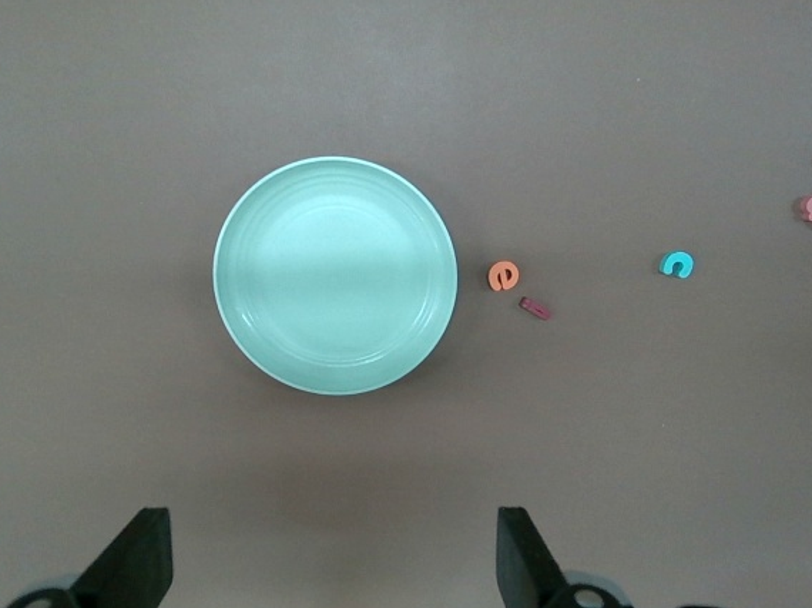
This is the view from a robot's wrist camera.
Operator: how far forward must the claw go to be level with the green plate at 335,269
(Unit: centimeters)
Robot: 31.0 cm
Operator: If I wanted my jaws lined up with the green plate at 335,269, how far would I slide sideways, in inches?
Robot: left: 0.8 in
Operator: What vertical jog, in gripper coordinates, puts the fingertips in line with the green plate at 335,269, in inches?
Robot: up: 2.8 in
